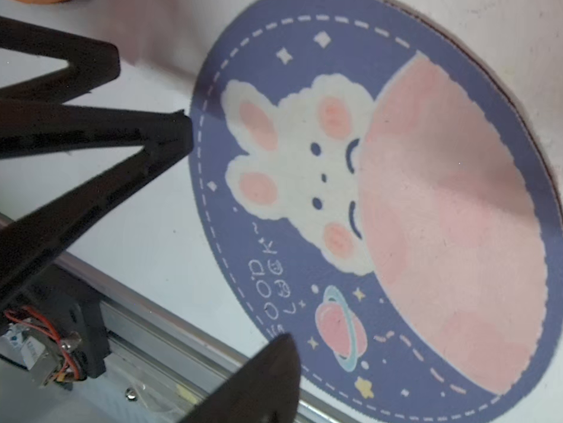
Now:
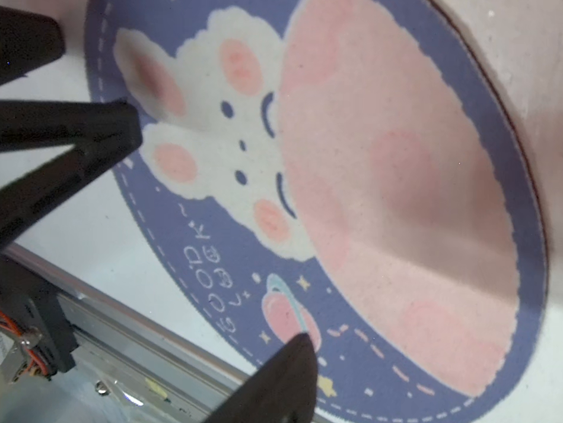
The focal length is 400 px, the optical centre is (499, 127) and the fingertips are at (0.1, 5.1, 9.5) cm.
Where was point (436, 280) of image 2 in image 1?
[477, 294]
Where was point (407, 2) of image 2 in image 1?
[479, 84]
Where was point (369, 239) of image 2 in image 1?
[424, 258]
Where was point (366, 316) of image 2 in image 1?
[412, 324]
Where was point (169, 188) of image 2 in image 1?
[247, 208]
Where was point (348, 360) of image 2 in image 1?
[390, 364]
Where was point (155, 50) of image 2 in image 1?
[260, 99]
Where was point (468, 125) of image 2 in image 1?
[517, 173]
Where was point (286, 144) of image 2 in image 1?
[363, 179]
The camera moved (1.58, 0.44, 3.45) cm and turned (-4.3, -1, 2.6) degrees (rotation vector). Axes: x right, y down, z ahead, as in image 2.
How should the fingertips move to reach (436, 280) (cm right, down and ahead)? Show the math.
Match in image 1: (477, 294)
Lens distortion: small
Corrected for the turn = (477, 294) rotated by (4.3, 1, -2.6) degrees = (491, 260)
Shift in x = 491 − 436 = 55 px
Pixels from centre = 491 − 499 = -8 px
Depth = (focal length × move right − pixels from centre × move ahead) ÷ shift = (400 × 1.58 − (-8) × 3.45) ÷ 55 = (632 − (-27.6)) ÷ 55 = 659.6 ÷ 55 = 12.0 cm
Right of the camera ≈ -1.9 cm
Down from the camera ≈ 4.3 cm
Offset = (right, down, depth) − fingertips = (-1.9, 4.3, 12.0) − (0.1, 5.1, 9.5) = (-2.0, -0.8, 2.5) cm
Would closing now pinch that exact spot? no
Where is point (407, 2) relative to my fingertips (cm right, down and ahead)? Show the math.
Match in image 1: (479, 84)
Lens distortion: small
Corrected for the turn = (479, 84) rotated by (4.3, 1, -2.6) degrees = (483, 54)
Shift in x = 483 − 407 = 76 px
Pixels from centre = 483 − 499 = -16 px
Depth = (focal length × move right − pixels from centre × move ahead) ÷ shift = (400 × 1.58 − (-16) × 3.45) ÷ 76 = (632 − (-55.2)) ÷ 76 = 687.2 ÷ 76 = 9.0 cm
Right of the camera ≈ -2.1 cm
Down from the camera ≈ -2.6 cm
Offset = (right, down, depth) − fingertips = (-2.1, -2.6, 9.0) − (0.1, 5.1, 9.5) = (-2.2, -7.7, -0.5) cm
Would closing now pinch that exact spot? no
